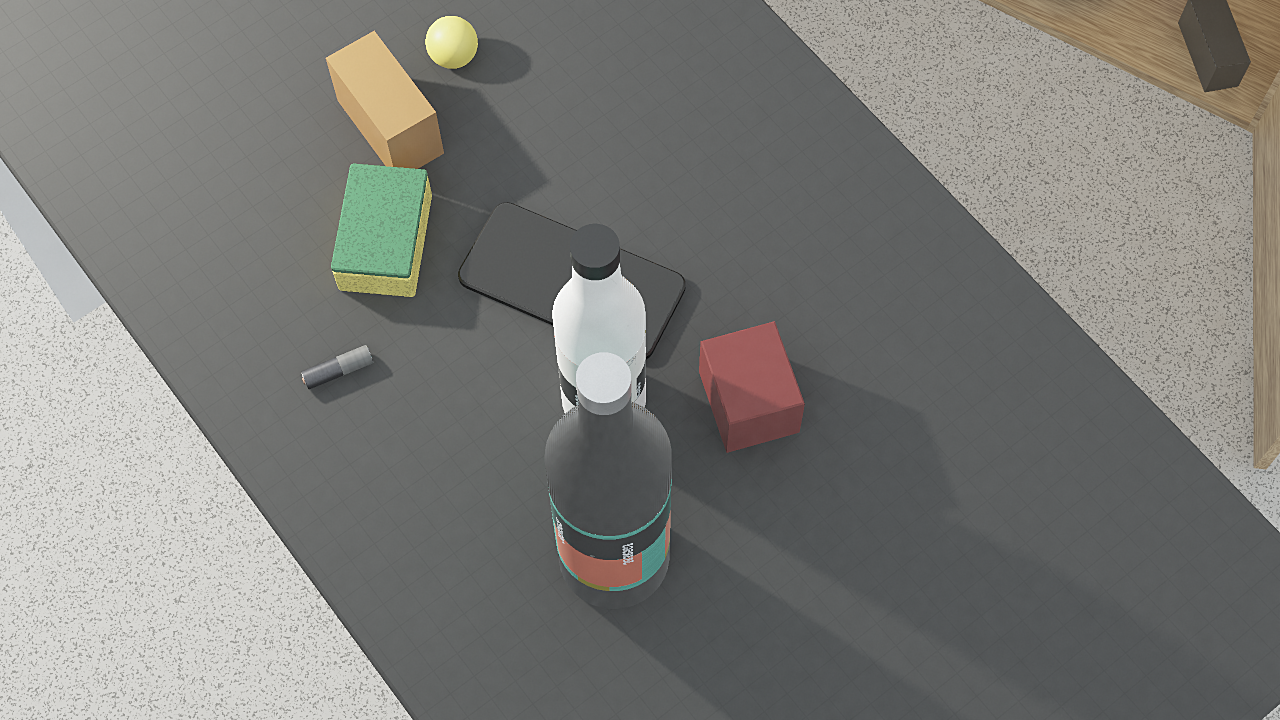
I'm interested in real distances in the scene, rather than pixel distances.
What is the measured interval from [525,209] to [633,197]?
0.268 feet

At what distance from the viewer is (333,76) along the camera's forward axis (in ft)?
4.610

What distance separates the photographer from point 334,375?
1.338 m

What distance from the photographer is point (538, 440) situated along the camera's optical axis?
1327 mm

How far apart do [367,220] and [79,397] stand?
2.997 ft

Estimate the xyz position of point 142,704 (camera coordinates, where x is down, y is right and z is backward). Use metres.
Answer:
(0.366, -0.528, -1.998)

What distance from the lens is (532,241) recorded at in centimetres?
138.4

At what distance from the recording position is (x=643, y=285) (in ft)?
4.489

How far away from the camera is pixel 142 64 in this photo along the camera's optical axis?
146.0 centimetres

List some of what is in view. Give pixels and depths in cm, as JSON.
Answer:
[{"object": "block", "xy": [751, 386], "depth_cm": 128.5}, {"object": "bottle", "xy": [598, 313], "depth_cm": 117.5}]

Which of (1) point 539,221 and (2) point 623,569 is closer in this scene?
(2) point 623,569

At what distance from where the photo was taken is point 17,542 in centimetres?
207.4

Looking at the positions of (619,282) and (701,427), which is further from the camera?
(701,427)

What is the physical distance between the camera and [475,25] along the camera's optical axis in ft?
4.832

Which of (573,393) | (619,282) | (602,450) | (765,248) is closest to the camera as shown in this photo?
(602,450)

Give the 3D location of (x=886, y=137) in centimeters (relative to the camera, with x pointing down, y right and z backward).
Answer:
(-16.9, 18.7, -142.8)

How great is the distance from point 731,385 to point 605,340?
0.421 ft

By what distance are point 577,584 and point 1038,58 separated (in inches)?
51.50
